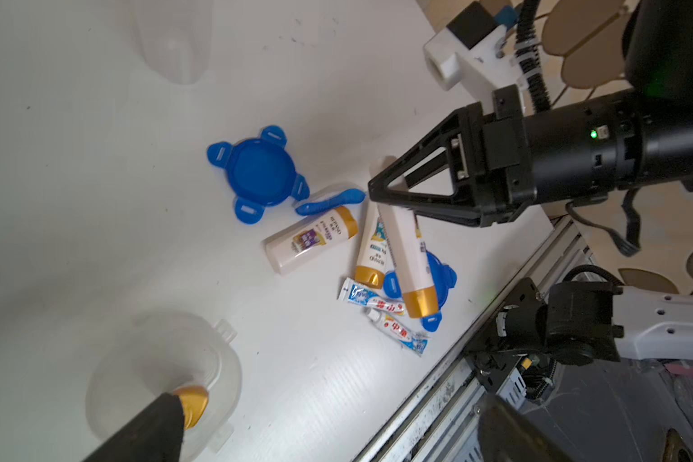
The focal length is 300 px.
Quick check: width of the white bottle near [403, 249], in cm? Roughly 2.7 cm
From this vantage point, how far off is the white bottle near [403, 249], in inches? Roughly 9.9 in
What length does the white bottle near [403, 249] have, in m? Roughly 0.091 m
